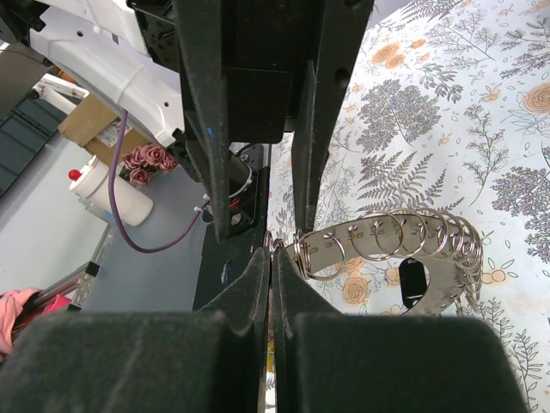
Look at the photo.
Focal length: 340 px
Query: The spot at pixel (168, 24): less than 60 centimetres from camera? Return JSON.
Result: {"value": true}
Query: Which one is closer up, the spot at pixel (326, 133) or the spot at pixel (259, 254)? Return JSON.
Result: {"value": "spot at pixel (259, 254)"}
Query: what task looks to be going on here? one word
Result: Grasping
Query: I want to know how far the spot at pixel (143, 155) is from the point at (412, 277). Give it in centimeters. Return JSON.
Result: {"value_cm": 71.4}
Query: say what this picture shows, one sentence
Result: A close-up from a robot's camera of dark gripper fingers at a grey strip edged with wire coils, above a floral-patterned surface.
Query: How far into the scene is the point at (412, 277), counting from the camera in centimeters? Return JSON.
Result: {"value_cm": 29.0}
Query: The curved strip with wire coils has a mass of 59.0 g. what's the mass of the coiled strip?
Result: 59.0 g
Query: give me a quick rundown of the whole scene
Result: A dark gripper is reaching down at a curved grey strip with wire coils along its edge, over a surface with a floral and fern print. Off to the left there's a purple cable, white robot parts, a white bottle with a red top and some cardboard boxes.
